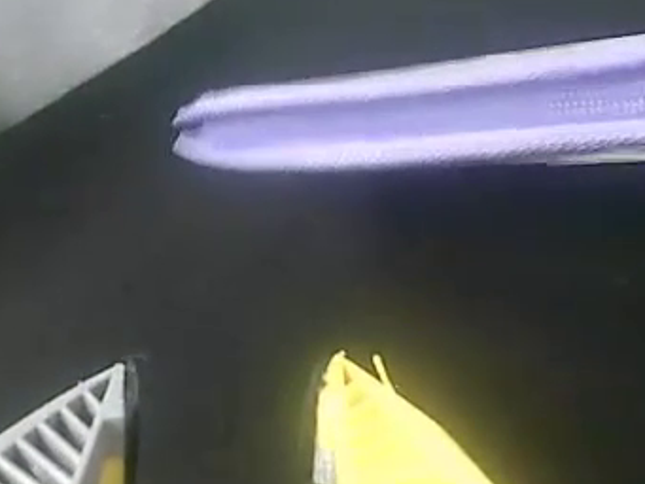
The image puts point column 103, row 445 at a depth of 4 inches.
Straight-line distance, point column 23, row 405 to point column 218, row 388: 3 inches.
The estimated depth of point column 335, row 312 from the camera is 11 inches.
The direct distance between point column 335, row 312 and point column 214, row 414 works out to 2 inches.
The distance between the lens and point column 214, row 414 is 11 inches.
A string stretched from point column 103, row 445 to point column 453, row 339 would measure 7 inches.
As for point column 453, row 339 and point column 23, row 405, the farther away is point column 23, row 405.
